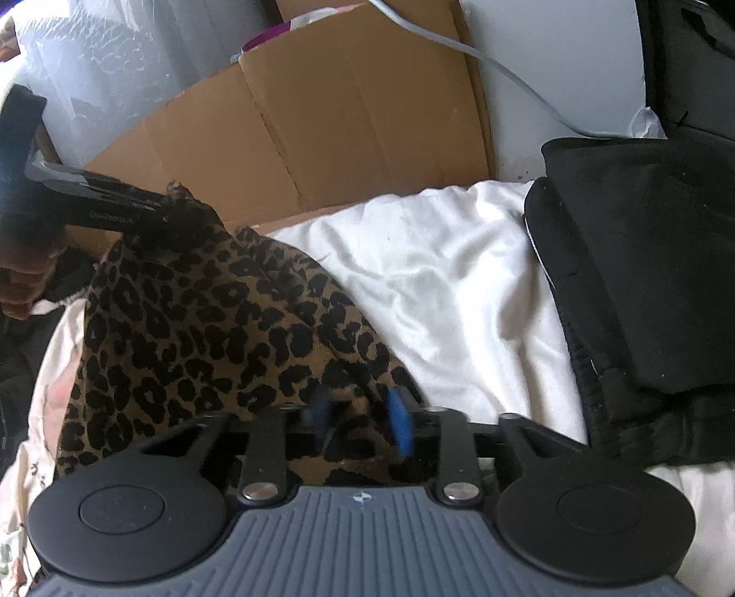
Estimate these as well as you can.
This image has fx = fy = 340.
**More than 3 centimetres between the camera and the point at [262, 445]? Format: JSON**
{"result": true}

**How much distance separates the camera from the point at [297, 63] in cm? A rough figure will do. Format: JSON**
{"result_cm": 28}

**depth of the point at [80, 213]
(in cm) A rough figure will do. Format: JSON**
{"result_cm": 14}

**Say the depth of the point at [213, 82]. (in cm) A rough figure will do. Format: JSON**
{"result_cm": 31}

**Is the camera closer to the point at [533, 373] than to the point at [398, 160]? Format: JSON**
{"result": true}

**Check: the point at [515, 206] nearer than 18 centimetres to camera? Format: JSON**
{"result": false}

